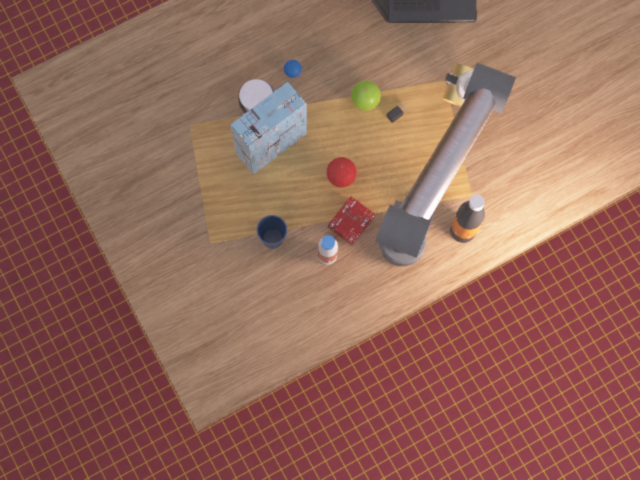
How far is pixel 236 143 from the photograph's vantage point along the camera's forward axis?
261.7 centimetres

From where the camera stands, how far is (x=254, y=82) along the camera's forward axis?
2.721 meters

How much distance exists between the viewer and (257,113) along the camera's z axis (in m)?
2.531

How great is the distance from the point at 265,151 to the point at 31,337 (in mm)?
1089

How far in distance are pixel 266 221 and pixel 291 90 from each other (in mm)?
297

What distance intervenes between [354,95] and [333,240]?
371 mm

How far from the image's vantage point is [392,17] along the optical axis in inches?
109.93

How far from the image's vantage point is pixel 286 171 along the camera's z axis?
2.704m

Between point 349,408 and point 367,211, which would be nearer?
point 367,211

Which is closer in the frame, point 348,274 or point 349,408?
point 348,274

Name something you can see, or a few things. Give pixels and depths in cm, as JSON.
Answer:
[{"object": "ball", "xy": [292, 68], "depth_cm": 272.5}, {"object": "bottle", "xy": [327, 250], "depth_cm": 255.4}]

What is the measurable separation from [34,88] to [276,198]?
0.628 meters

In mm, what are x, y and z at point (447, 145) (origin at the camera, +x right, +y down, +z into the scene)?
(254, -188, 2341)

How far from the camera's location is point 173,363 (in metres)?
2.591

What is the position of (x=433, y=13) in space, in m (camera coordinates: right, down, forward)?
(0.270, -0.539, 2.796)

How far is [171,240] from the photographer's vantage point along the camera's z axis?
2.661m

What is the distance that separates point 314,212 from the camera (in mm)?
2680

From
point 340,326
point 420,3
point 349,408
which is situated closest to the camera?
point 340,326
